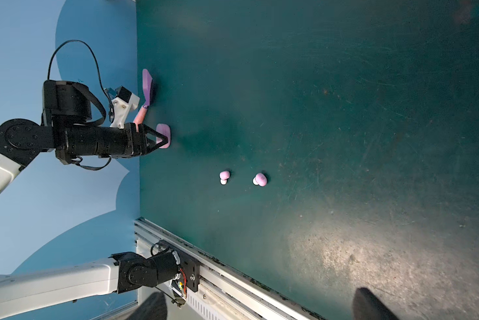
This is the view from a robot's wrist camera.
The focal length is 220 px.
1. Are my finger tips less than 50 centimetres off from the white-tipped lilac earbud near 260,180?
yes
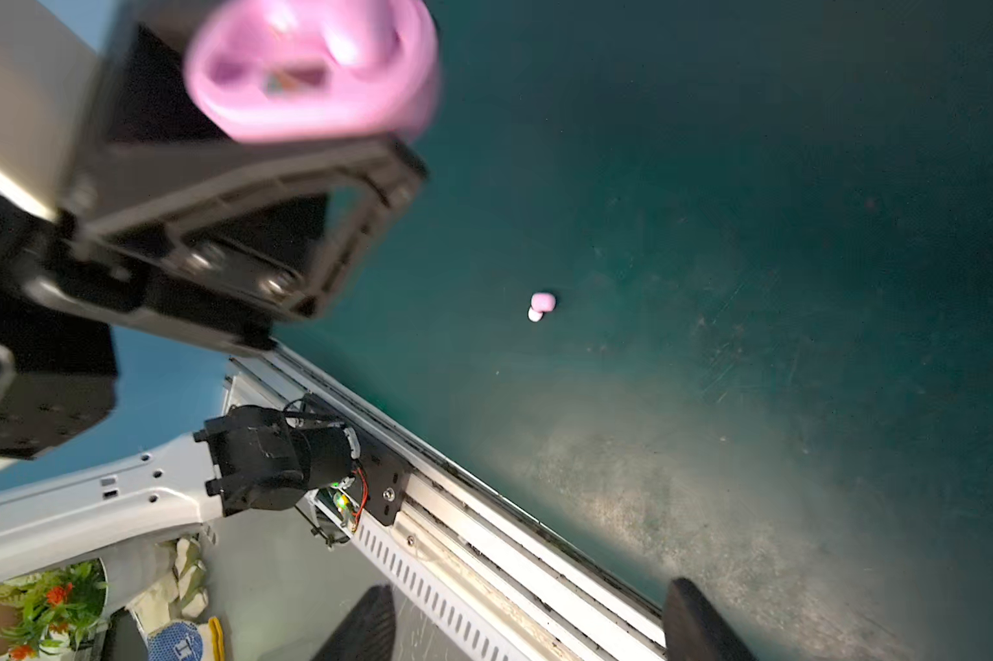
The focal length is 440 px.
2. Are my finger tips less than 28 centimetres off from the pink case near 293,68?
yes
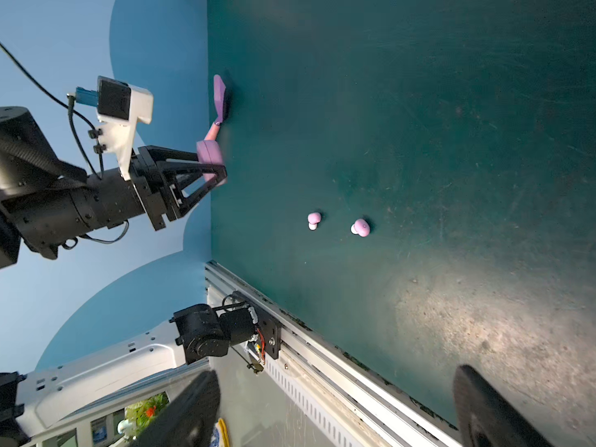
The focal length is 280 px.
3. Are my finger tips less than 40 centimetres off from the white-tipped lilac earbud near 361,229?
yes
